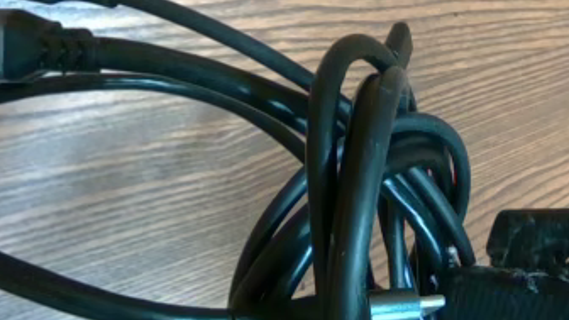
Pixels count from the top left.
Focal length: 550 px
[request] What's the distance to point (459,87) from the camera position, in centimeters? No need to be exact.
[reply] 39 centimeters.
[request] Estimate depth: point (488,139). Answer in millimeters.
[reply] 405 millimeters.
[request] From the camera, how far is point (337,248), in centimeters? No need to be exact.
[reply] 9 centimeters.
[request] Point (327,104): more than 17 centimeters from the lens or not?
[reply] No.
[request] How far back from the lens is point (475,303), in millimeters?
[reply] 118 millimeters.
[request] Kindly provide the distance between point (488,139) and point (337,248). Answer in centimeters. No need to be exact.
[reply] 35 centimeters.
